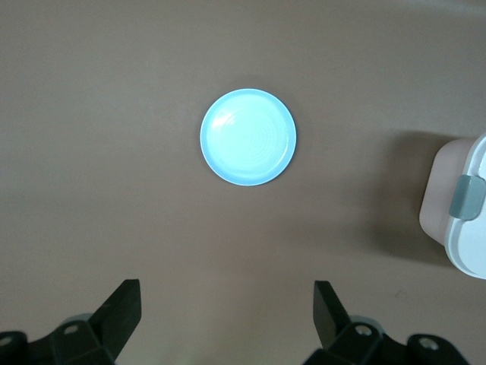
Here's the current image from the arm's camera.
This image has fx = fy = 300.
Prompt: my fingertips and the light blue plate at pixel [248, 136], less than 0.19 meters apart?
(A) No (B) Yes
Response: A

